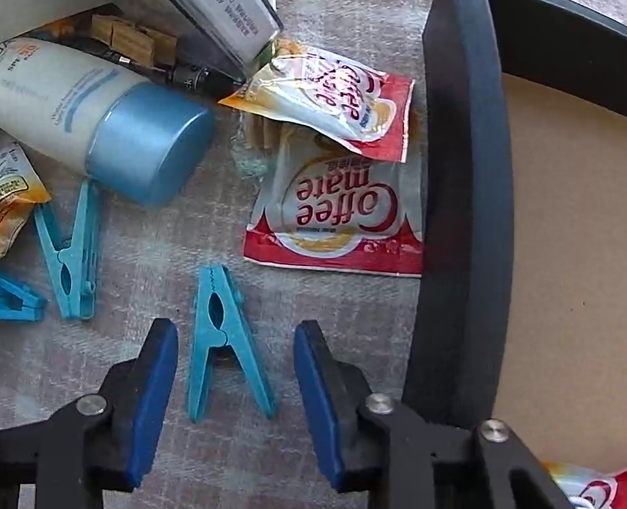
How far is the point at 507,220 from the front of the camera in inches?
3.63

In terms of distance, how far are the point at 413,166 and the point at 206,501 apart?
14.5 cm

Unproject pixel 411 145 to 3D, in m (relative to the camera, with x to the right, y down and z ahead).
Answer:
(0.036, -0.038, 0.135)

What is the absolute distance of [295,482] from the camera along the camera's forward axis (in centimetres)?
12.9

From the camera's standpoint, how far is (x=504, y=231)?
9.2cm

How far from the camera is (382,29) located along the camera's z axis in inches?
5.87

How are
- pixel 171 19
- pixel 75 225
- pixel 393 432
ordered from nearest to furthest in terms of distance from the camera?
pixel 393 432 < pixel 171 19 < pixel 75 225

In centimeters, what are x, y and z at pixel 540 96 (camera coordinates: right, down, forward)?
(10.4, -6.5, 14.5)

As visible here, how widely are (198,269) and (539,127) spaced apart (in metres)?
0.150

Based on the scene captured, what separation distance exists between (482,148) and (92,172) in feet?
0.399

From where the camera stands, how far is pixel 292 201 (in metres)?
0.133

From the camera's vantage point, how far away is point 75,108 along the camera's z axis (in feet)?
0.365

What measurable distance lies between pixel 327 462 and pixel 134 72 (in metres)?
0.140

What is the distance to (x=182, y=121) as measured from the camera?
11.7 cm

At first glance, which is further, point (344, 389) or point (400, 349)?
point (400, 349)

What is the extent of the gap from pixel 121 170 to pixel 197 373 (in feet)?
0.233

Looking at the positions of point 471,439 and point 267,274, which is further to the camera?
point 267,274

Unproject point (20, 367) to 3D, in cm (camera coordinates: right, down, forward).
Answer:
(-12.0, 5.1, 13.0)

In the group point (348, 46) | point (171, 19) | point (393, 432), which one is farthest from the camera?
point (348, 46)

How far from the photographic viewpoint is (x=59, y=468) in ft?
0.173

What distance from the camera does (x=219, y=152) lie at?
0.463 feet

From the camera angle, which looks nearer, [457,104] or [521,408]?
[457,104]

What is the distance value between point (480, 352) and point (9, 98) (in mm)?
180
